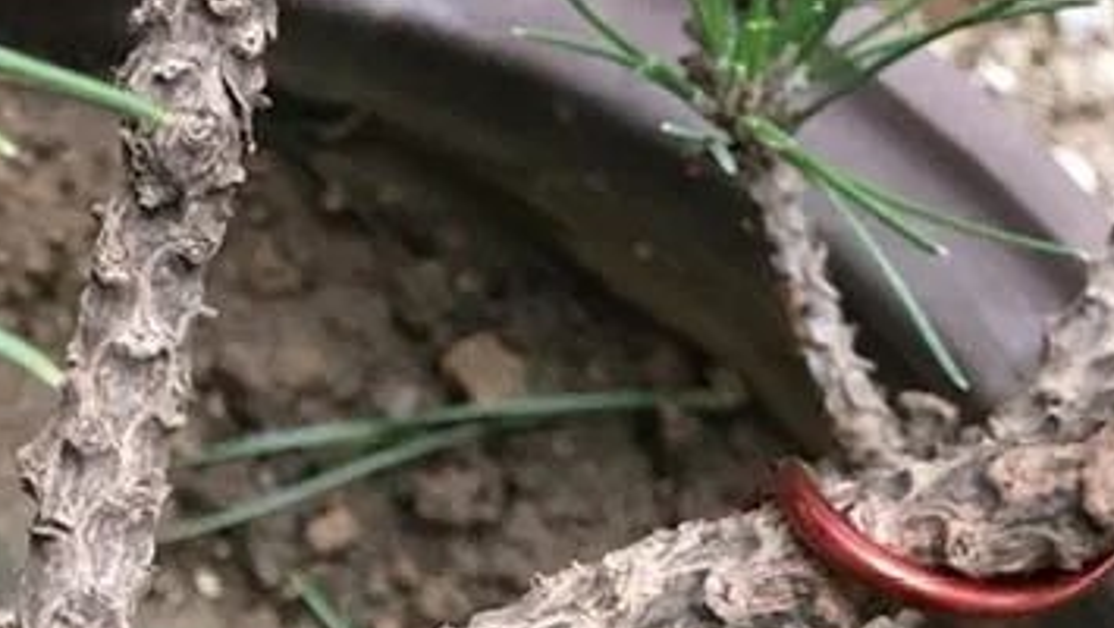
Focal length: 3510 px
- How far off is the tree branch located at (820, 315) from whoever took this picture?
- Estimated at 16.9 in.
